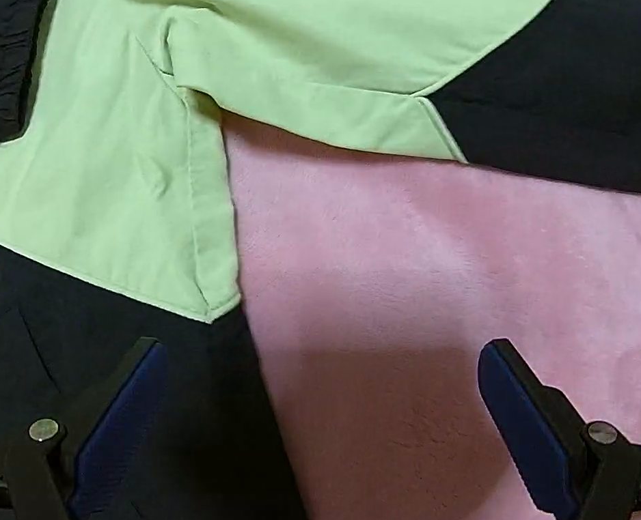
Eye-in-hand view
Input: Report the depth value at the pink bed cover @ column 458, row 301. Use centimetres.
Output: About 19.1 centimetres.
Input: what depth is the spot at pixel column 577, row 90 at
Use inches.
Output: About 7.4 inches.
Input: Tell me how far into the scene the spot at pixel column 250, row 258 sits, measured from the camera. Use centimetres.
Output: About 19.6 centimetres.
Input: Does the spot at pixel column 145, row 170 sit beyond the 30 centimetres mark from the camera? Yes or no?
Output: No.
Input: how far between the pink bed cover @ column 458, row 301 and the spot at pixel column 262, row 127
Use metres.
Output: About 0.126 metres.
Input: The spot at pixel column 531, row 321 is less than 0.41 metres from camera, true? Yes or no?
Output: Yes.
